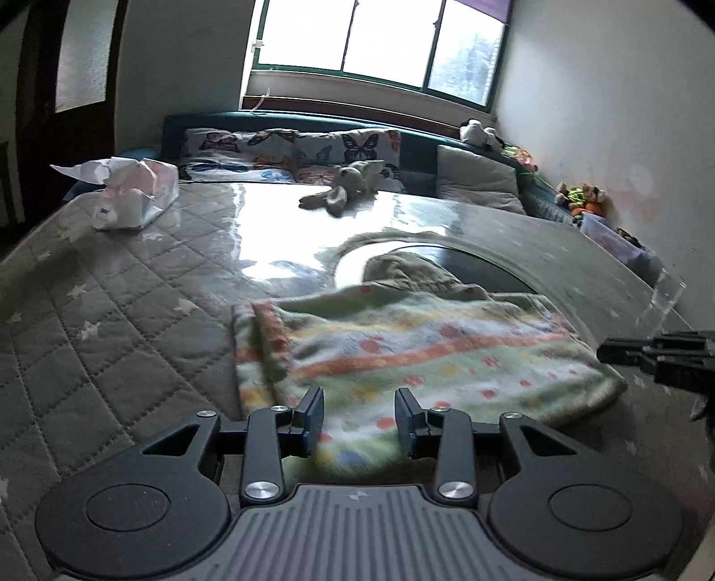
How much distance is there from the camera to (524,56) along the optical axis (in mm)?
1876

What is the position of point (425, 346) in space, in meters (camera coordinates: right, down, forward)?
(0.046, 0.022, 0.231)

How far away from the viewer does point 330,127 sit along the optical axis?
1602mm

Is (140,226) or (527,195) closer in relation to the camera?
(140,226)

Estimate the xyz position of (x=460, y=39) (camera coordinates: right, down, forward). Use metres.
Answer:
(0.860, -2.333, 2.006)

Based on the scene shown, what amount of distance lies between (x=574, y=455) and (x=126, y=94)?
217.7 centimetres

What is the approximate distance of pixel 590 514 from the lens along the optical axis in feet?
0.139

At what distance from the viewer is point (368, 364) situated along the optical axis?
208mm

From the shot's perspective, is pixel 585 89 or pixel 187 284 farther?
pixel 585 89

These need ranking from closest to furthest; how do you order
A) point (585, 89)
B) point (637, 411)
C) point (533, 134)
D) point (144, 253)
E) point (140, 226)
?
point (637, 411)
point (144, 253)
point (140, 226)
point (585, 89)
point (533, 134)

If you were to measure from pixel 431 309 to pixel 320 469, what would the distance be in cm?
17.3

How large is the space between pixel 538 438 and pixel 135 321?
26.9 centimetres

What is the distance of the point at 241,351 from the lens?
20.7 centimetres

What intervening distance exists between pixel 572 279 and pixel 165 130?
1.865 metres

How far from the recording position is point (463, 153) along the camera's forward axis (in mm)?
1768

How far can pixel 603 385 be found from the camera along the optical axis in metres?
0.226

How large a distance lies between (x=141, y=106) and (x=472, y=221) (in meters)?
1.876

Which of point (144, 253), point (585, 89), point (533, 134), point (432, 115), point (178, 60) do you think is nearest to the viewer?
point (144, 253)

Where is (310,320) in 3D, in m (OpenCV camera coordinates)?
(-0.035, 0.004, 0.234)

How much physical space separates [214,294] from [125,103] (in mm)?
1933

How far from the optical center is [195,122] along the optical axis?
4.512ft

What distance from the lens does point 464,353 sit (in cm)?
22.8

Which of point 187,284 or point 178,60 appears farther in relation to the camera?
point 178,60
